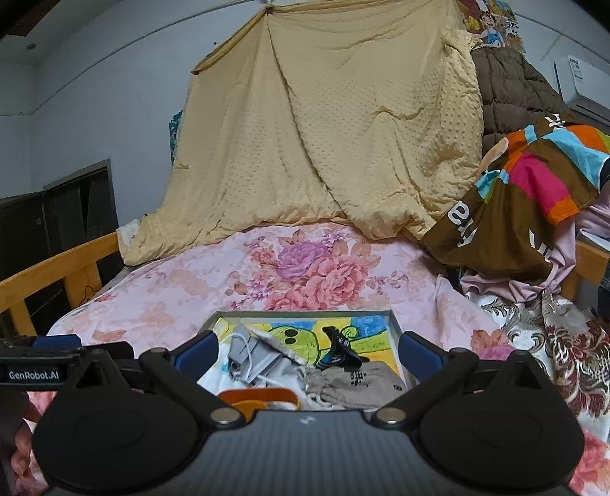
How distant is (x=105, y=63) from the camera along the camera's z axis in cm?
110.4

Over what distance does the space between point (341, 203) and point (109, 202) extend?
1.459m

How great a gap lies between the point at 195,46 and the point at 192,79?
230 millimetres

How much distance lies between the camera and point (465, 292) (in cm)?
52.3

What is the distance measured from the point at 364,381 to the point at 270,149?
0.813 m

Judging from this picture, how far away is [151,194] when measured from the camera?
1.310 meters

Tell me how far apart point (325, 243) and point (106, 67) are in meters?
1.829

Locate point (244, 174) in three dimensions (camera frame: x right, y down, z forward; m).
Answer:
(-0.207, -0.295, 0.872)

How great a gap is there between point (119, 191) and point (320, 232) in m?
1.316

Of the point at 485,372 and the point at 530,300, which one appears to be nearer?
the point at 485,372

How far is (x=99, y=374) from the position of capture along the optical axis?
0.064 metres

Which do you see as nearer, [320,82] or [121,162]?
[320,82]

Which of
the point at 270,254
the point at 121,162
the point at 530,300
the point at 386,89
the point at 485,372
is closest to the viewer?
the point at 485,372

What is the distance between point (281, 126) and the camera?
93.3 cm

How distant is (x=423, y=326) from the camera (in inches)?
20.06

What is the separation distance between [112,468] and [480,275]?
0.592 meters

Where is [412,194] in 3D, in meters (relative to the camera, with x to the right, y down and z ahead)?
(0.297, -0.203, 0.755)

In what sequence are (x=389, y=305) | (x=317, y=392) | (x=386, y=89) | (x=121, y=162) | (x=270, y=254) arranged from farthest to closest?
1. (x=121, y=162)
2. (x=386, y=89)
3. (x=270, y=254)
4. (x=389, y=305)
5. (x=317, y=392)

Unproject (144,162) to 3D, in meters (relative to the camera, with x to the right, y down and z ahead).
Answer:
(-0.887, -0.554, 1.269)

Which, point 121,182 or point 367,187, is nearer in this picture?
point 367,187

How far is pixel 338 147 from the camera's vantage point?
884 mm

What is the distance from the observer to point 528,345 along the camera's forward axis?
31.6 centimetres

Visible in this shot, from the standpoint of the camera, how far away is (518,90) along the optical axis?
0.507m
